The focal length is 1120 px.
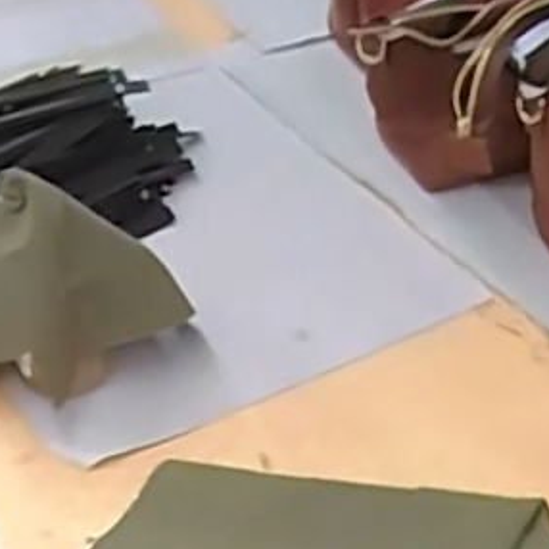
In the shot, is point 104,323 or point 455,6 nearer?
point 104,323

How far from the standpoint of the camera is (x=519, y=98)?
0.783 m

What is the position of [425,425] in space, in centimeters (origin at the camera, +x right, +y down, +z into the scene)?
(10.3, 10.3, 76.7)

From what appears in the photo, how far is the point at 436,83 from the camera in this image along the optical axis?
35.55 inches

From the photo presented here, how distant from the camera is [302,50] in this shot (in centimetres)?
116.1

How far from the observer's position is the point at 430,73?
89.6 centimetres

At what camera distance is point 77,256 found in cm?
71.3

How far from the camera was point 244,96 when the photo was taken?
1.057 meters

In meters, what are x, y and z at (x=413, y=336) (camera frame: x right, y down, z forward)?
(0.104, 0.047, 0.842)

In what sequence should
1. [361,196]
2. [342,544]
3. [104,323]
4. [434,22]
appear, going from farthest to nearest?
[361,196] > [434,22] > [104,323] > [342,544]

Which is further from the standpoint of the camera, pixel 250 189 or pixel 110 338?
pixel 250 189

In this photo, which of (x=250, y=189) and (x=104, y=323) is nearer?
(x=104, y=323)

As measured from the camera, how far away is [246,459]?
74.1 centimetres

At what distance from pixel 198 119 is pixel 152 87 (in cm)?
5.2

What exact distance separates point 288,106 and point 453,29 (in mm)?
331

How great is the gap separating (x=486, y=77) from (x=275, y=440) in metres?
0.283

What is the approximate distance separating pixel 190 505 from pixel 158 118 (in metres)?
0.424

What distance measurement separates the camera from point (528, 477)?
0.725m

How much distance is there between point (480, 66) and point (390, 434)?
255 mm

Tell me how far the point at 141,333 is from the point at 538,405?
0.927 feet

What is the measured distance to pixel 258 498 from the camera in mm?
722

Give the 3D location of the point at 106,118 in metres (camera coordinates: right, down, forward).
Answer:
(-0.148, -0.138, 0.988)

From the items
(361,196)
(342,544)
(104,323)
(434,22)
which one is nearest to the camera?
(342,544)
